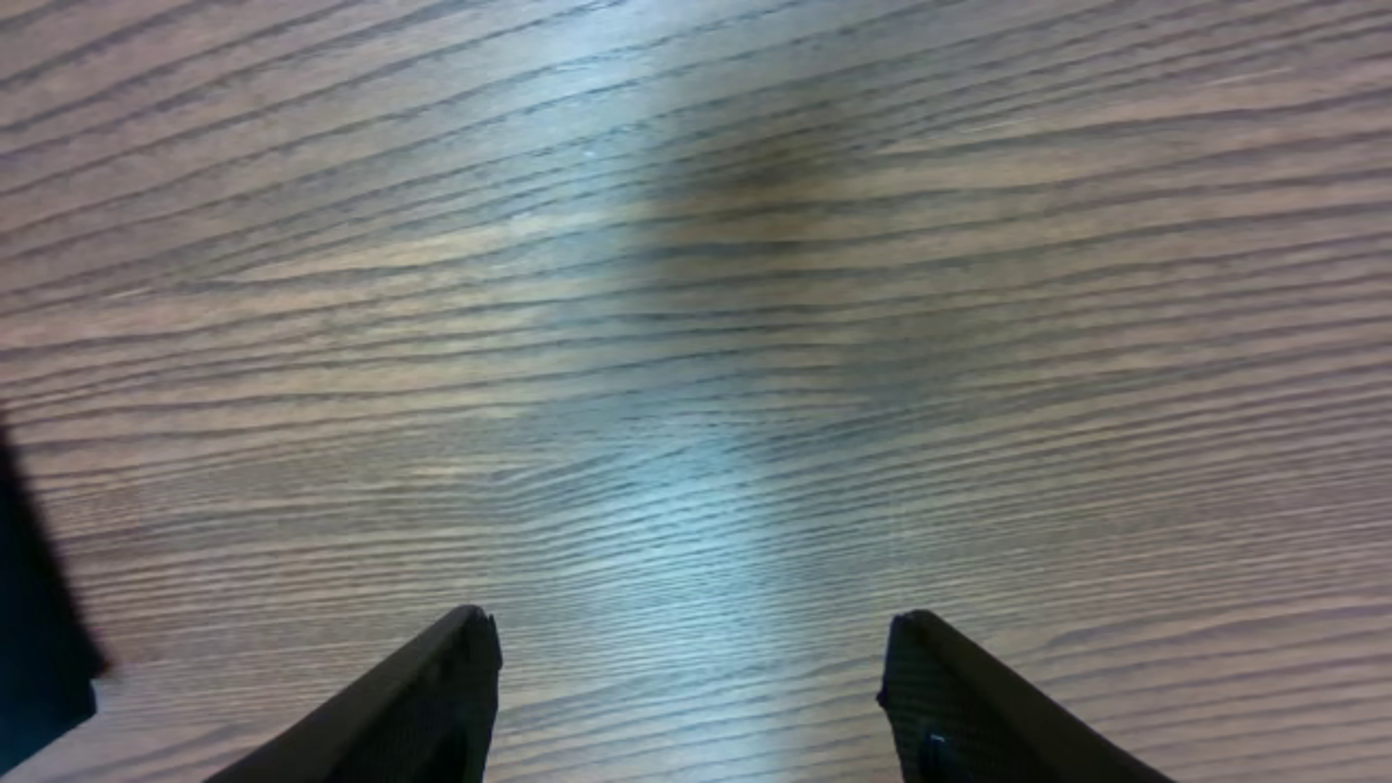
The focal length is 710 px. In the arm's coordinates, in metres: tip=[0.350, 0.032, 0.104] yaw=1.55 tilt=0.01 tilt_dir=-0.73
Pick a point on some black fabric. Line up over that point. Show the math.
Black fabric: at (51, 660)
Spot straight below the gripper: (694, 345)
Error right in the picture ≈ -0.223 m
Error up in the picture ≈ -0.117 m
Picture right, in the arm's axes = (cos(yaw), sin(yaw)) = (cos(1.55), sin(1.55)) = (0.021, 1.000)
Picture up, in the arm's axes = (-sin(yaw), cos(yaw)) = (-1.000, 0.021)
Move = error right × picture right + error up × picture up = -0.223 × (0.021, 1.000) + (-0.117) × (-1.000, 0.021) = (0.112, -0.225) m
Target = tip + move = (0.350, 0.032) + (0.112, -0.225) = (0.462, -0.193) m
Distance to move = √(0.112² + (-0.225)²) = 0.251 m
Lined up before the move (within 0.02 m)? 0.251 ≥ 0.02, so no
